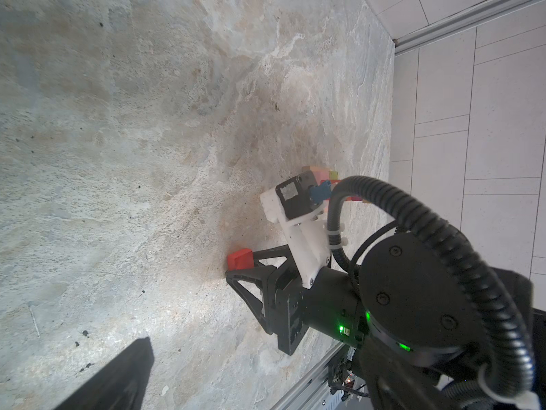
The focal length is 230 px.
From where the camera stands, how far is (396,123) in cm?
76.7

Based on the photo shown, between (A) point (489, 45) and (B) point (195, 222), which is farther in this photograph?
(A) point (489, 45)

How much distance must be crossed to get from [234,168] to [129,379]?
23.1 centimetres

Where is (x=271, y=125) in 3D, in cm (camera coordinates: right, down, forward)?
(-0.4, -10.3, 32.8)

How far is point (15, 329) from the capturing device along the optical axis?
0.140 m

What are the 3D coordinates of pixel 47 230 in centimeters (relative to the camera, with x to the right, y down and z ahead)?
(-16.4, 1.7, 15.3)

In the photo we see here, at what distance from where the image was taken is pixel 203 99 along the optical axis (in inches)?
9.69

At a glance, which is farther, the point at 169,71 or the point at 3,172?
the point at 169,71

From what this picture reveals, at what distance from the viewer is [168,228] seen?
8.66 inches

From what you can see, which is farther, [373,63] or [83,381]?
[373,63]

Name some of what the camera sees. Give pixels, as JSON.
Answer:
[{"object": "tower", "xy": [326, 178]}]

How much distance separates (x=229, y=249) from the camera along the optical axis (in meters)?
0.277

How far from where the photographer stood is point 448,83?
2.271 ft

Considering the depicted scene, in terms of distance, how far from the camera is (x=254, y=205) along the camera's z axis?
12.04 inches

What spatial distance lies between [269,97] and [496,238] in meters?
0.686

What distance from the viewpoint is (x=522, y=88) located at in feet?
1.991

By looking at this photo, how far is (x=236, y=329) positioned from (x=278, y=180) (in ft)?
0.657

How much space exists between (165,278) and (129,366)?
0.535 feet
